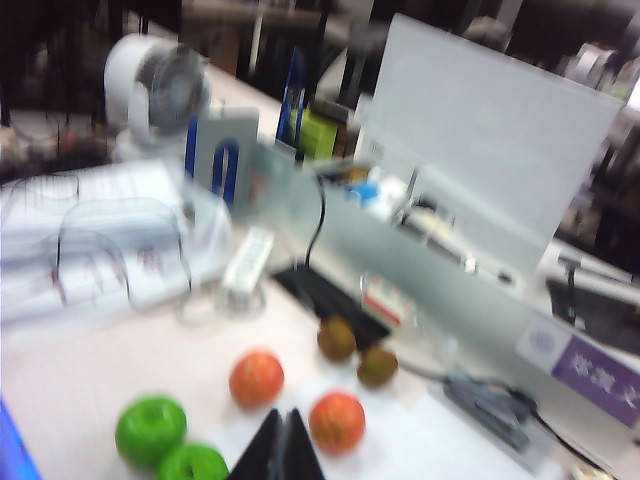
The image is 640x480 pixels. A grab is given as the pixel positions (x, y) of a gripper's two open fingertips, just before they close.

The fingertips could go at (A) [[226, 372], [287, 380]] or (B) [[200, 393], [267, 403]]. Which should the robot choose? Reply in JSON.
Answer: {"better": "A", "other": "slips"}

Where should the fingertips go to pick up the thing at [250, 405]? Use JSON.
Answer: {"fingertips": [[224, 381], [287, 378]]}

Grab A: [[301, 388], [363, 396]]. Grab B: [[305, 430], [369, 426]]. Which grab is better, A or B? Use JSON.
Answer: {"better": "B", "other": "misses"}

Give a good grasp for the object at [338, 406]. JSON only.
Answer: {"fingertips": [[303, 420], [368, 423]]}

